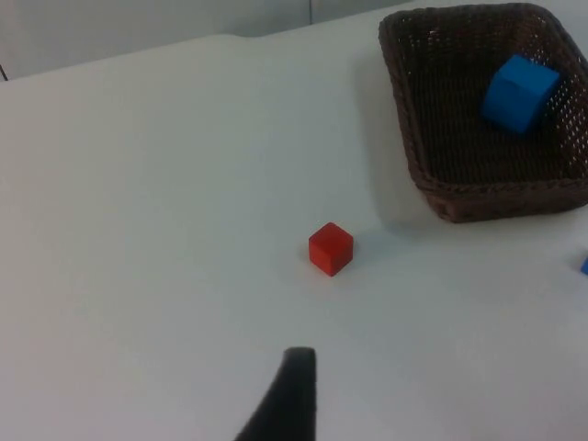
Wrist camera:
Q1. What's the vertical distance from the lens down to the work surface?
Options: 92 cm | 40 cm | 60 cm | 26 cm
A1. 40 cm

